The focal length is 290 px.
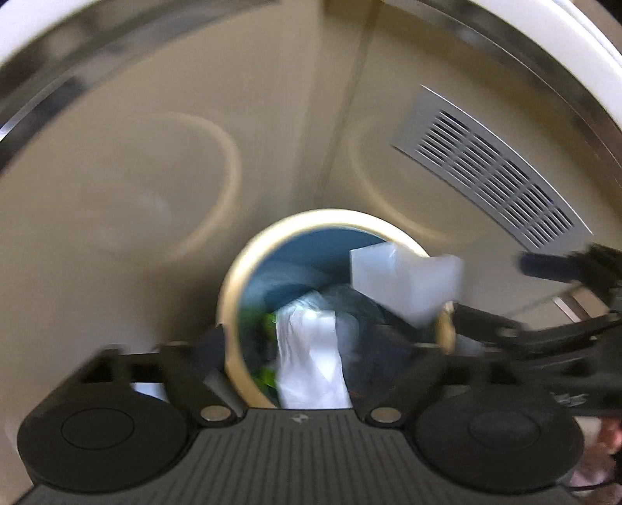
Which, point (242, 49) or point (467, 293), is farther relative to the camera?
point (467, 293)

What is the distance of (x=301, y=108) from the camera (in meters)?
0.30

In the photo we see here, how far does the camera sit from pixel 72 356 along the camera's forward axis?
16.1cm

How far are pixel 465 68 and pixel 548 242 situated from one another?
8.26 inches

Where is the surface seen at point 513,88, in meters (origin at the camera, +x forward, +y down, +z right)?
(0.159, -0.139, 0.170)

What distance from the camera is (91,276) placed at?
0.15 m

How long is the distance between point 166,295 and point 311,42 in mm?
285

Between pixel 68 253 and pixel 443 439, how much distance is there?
18.2 cm

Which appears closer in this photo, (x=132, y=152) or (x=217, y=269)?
(x=132, y=152)

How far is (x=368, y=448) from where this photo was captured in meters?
0.05

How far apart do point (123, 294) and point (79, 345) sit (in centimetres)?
5.6

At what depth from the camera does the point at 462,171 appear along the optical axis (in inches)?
10.27

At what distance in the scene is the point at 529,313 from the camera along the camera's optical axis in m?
0.34

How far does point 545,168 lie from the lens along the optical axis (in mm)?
191

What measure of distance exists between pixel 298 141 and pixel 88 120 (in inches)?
11.56

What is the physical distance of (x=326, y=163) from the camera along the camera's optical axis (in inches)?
14.74

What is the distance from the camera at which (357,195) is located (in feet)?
1.28

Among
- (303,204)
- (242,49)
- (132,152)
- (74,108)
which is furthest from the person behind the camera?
(303,204)

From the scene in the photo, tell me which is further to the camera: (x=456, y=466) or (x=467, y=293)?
(x=467, y=293)

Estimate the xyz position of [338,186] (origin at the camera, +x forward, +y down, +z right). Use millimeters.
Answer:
(399, -103, 49)

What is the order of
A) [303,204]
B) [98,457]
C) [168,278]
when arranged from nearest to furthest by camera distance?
1. [98,457]
2. [168,278]
3. [303,204]

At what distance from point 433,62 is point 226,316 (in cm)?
32.7

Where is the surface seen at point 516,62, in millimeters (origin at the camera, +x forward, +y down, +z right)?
(139, -152, 165)
